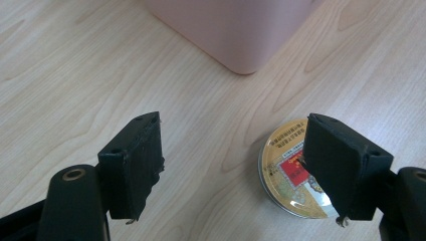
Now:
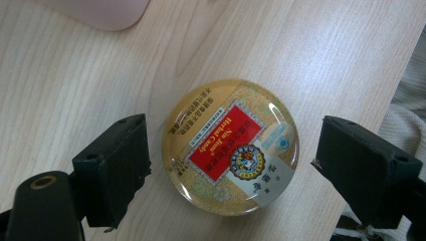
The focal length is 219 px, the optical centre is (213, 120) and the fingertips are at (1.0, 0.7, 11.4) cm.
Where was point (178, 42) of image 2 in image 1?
[278, 91]
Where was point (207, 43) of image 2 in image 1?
[299, 96]
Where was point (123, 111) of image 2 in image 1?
[229, 125]
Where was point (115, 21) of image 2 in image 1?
[239, 67]
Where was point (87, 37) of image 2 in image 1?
[218, 73]
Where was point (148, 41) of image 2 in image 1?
[258, 85]
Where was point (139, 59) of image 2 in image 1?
[249, 95]
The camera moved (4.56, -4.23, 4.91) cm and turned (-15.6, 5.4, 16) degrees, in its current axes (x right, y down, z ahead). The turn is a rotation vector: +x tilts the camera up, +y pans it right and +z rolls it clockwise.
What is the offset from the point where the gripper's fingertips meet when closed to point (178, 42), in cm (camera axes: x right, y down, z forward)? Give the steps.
Same point in image 1: (278, 91)
Lens distortion: small
Without the rotation = (278, 91) rotated by (15.6, -5.4, -16) degrees = (241, 13)
Parallax in x = 241 - 178 = 63 px
Pixels from centre = 241 - 213 = 28 px
Depth = (focal length × move right - pixels from centre × move ahead) / parallax = (219 × 4.56 - 28 × 4.91) / 63 = (998.64 - 137.48) / 63 = 861.16 / 63 = 13.7 cm
Right of the camera = (x - centre x) × depth / focal length = (178 - 213) × 13.7 / 219 = -2.2 cm
Down from the camera = (y - centre y) × depth / focal length = (42 - 120) × 13.7 / 219 = -4.9 cm
Offset = (right, down, depth) - fingertips = (-2.2, -4.9, 13.7) - (1.0, 0.7, 11.4) = (-3.2, -5.6, 2.3) cm
Between the fingers? no
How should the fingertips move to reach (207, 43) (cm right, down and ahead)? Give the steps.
Same point in image 1: (299, 96)
Lens distortion: small
Without the rotation = (299, 96) rotated by (15.6, -5.4, -16) degrees = (263, 13)
Parallax in x = 263 - 207 = 56 px
Pixels from centre = 263 - 213 = 50 px
Depth = (focal length × move right - pixels from centre × move ahead) / parallax = (219 × 4.56 - 50 × 4.91) / 56 = (998.64 - 245.5) / 56 = 753.14 / 56 = 13.4 cm
Right of the camera = (x - centre x) × depth / focal length = (207 - 213) × 13.4 / 219 = -0.4 cm
Down from the camera = (y - centre y) × depth / focal length = (43 - 120) × 13.4 / 219 = -4.7 cm
Offset = (right, down, depth) - fingertips = (-0.4, -4.7, 13.4) - (1.0, 0.7, 11.4) = (-1.4, -5.4, 2.0) cm
Between the fingers? no
